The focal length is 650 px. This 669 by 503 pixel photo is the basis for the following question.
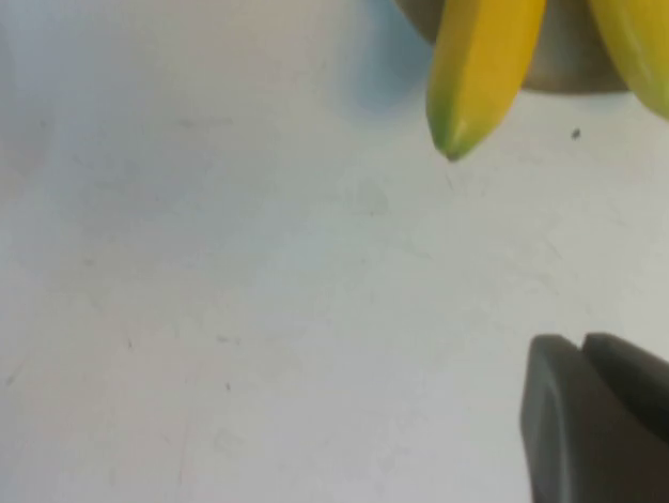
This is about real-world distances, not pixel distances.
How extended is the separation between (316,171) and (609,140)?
134 mm

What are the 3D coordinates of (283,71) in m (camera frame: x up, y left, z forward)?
(0.086, 0.024, 0.314)

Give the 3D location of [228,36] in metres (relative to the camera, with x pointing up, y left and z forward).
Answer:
(0.103, 0.051, 0.317)

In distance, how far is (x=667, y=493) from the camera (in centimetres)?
6.9

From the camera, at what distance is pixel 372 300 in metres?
0.311

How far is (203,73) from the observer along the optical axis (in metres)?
0.319

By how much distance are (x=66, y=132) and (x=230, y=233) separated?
0.321 ft

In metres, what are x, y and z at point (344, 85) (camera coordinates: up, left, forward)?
(0.079, -0.005, 0.311)

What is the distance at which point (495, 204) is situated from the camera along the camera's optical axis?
0.992ft

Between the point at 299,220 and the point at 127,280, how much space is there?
93mm

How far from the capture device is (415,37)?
30.3 cm

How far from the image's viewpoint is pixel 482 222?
0.303m

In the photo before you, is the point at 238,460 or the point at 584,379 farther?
the point at 238,460

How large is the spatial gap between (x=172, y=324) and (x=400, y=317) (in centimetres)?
11.4

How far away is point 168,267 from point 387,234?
0.110 meters

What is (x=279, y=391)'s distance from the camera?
31.7 cm

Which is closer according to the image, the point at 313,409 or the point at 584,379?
the point at 584,379

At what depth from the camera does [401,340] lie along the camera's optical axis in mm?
309

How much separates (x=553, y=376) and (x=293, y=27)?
0.254m

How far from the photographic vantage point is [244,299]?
1.046ft

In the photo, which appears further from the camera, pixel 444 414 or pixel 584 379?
pixel 444 414
